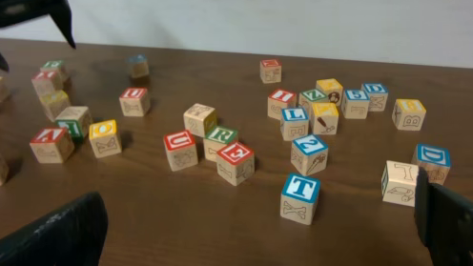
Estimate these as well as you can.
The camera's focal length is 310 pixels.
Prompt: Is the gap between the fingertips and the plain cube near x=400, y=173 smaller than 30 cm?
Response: Yes.

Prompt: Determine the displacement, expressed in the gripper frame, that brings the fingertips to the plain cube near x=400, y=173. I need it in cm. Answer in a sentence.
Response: The TCP reaches the plain cube near x=400, y=173 after a tool-frame translation of 13.8 cm right, 11.4 cm down and 17.2 cm forward.

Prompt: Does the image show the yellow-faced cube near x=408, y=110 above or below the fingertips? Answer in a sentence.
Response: In the image, the yellow-faced cube near x=408, y=110 is above the fingertips.

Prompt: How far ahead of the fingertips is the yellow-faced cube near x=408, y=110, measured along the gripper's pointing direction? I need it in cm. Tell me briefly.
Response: The yellow-faced cube near x=408, y=110: 28.7 cm.

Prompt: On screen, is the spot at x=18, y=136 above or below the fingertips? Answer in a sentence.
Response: In the photo, the spot at x=18, y=136 is above the fingertips.

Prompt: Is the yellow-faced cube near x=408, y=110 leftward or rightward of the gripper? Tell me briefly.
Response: Right for the yellow-faced cube near x=408, y=110.

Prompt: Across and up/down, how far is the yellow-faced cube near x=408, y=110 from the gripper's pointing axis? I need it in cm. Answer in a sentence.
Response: The gripper should go 19.3 cm right and 9.9 cm down.

